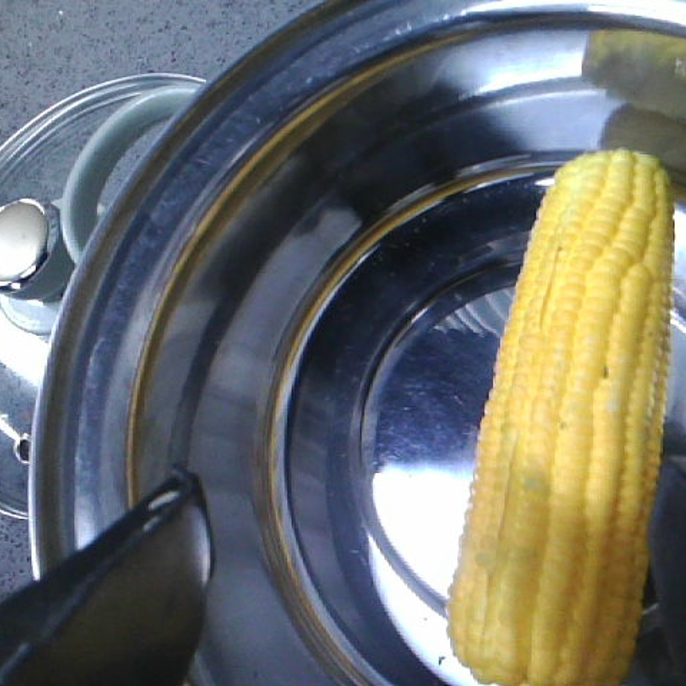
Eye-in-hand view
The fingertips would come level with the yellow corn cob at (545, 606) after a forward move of 0.03 m.
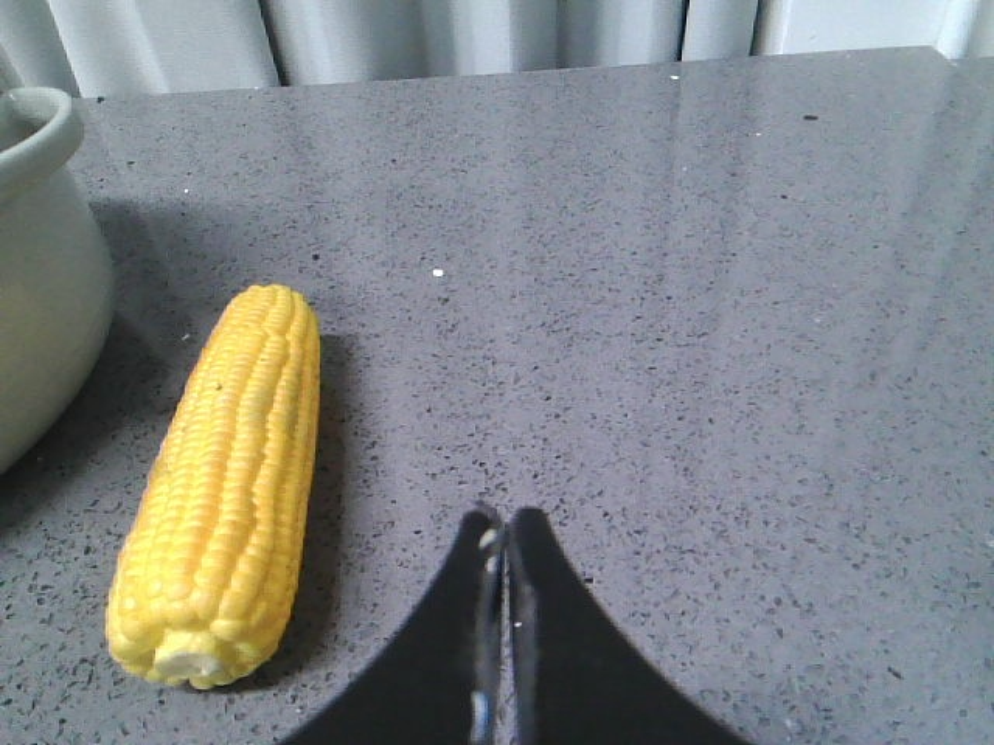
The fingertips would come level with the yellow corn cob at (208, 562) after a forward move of 0.07 m.
